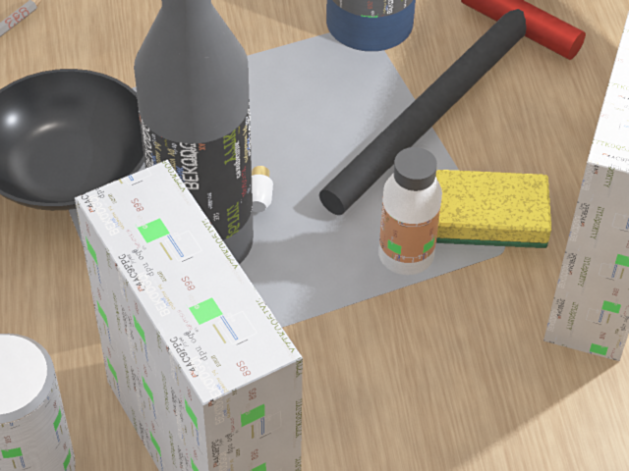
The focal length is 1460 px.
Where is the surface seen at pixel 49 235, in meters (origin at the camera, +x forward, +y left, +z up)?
(1.119, 0.202, 0.000)

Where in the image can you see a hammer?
(450, 91)

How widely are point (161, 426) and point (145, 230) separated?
13.7 cm

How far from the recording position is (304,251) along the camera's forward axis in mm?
1113

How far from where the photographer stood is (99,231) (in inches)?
33.87

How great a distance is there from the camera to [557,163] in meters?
1.172

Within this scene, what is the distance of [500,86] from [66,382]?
44.3cm

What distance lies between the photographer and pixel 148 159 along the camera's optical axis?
1017 millimetres

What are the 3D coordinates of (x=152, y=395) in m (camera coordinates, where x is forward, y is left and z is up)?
(0.906, 0.100, -0.099)

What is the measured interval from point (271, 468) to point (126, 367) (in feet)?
0.421

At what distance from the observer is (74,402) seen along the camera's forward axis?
1027 mm

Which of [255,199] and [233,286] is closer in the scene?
[233,286]

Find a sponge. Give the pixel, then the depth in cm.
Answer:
(494, 209), 111.0 cm

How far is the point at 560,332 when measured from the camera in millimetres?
1050

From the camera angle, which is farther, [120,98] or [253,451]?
[120,98]

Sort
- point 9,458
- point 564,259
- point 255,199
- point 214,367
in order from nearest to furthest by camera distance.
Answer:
point 214,367
point 9,458
point 564,259
point 255,199

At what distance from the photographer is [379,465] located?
1.000m

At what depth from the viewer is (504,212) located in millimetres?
1108

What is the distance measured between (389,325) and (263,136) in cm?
20.8
